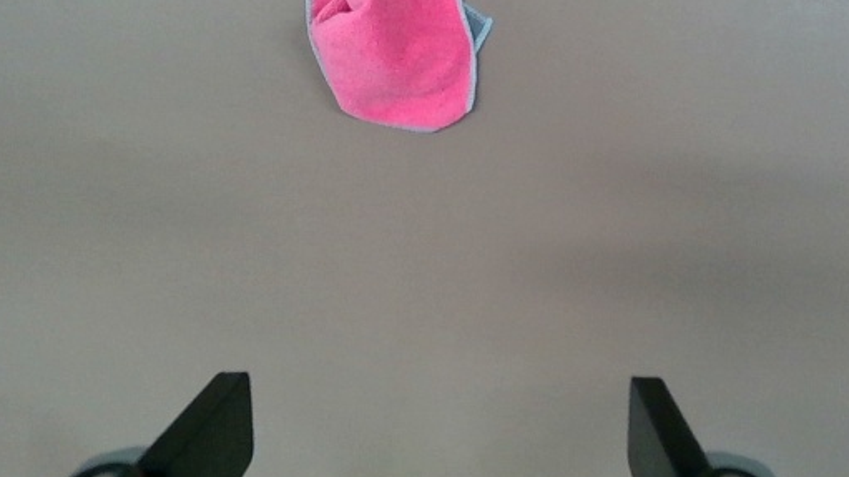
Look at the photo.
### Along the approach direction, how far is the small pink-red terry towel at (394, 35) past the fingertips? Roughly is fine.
The small pink-red terry towel is 37 cm ahead.

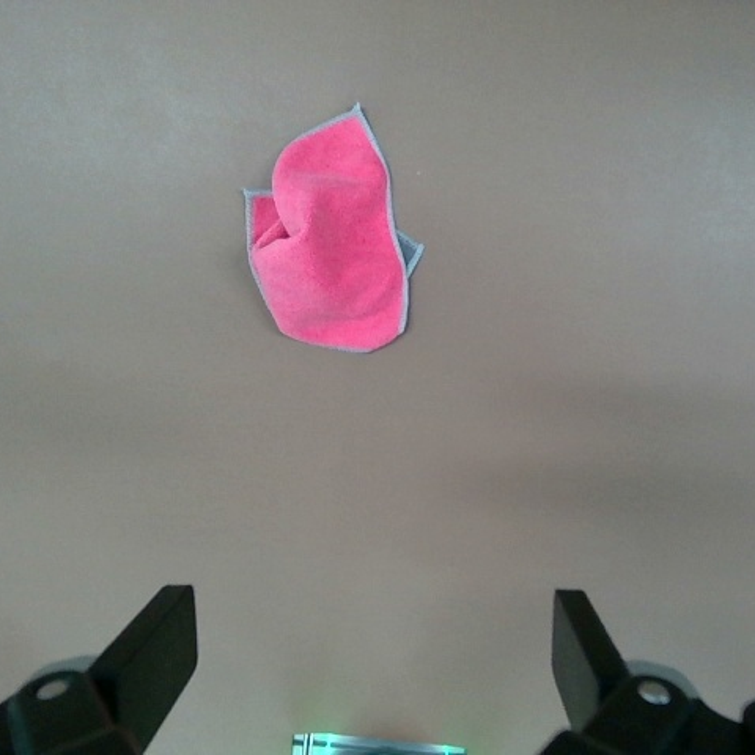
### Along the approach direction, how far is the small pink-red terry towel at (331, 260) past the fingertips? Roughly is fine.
The small pink-red terry towel is 36 cm ahead.

